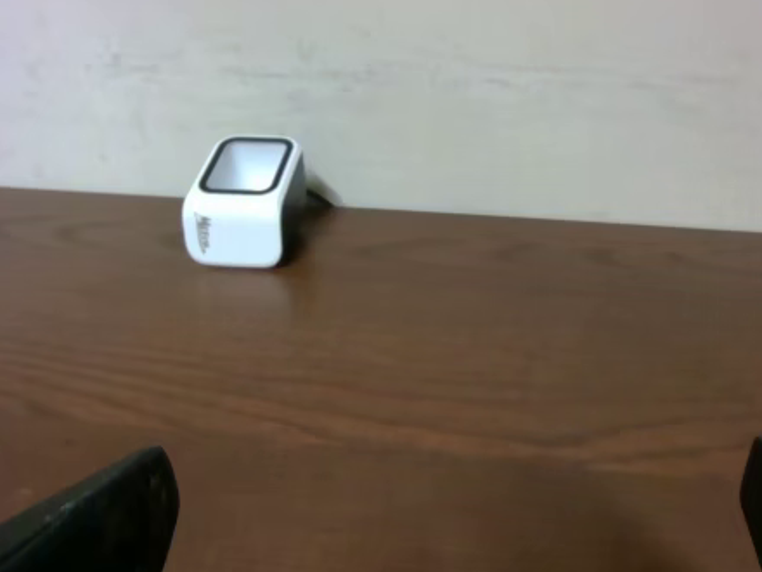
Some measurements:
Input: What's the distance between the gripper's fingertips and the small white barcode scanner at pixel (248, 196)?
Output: 43.4 cm
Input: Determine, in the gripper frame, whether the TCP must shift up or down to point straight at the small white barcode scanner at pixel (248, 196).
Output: down
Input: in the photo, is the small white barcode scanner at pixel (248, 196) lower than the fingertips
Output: no
